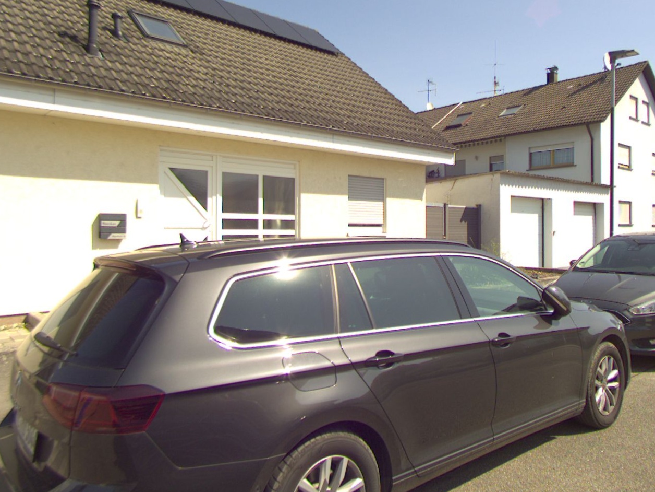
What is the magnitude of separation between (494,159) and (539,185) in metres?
16.0

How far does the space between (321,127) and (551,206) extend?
939 cm

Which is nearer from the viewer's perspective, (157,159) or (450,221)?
(157,159)

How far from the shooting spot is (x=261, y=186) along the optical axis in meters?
9.74

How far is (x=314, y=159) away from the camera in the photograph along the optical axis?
1041 centimetres

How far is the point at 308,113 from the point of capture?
32.1 ft

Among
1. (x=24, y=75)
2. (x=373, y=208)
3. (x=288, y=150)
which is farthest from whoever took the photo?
(x=373, y=208)

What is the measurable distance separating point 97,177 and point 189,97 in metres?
1.80

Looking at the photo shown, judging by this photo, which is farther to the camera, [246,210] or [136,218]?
[246,210]

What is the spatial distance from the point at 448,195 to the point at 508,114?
56.0 ft

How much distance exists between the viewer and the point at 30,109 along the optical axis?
714 cm

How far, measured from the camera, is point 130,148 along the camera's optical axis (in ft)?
26.7

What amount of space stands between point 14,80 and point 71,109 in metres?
0.72

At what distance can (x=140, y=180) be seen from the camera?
27.0 ft

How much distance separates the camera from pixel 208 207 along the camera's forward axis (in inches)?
358

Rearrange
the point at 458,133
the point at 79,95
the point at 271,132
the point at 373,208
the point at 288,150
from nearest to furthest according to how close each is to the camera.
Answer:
the point at 79,95 → the point at 271,132 → the point at 288,150 → the point at 373,208 → the point at 458,133

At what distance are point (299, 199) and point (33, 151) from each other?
4.61 metres

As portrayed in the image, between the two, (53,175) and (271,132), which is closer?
(53,175)

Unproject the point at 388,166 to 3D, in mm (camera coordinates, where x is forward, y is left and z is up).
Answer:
(11751, -1410, 1752)

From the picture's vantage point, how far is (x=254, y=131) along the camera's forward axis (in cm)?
885

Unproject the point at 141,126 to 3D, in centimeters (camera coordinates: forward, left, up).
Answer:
(816, 291, 181)

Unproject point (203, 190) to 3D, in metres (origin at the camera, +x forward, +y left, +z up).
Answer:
(9.03, 2.15, 0.93)

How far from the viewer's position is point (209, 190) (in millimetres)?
9092
